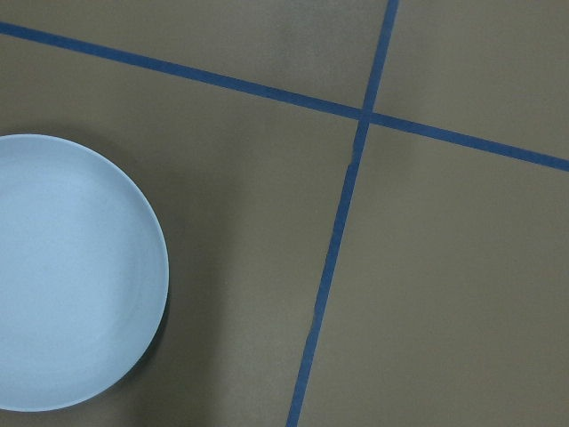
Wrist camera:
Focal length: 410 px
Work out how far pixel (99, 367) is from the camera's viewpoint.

0.360 m

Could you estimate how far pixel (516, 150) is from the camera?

0.380 m

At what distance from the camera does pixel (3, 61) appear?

0.363 m

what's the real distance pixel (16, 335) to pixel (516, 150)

0.482 m

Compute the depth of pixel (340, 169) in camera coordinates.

0.375 m

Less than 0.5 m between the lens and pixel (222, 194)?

Yes

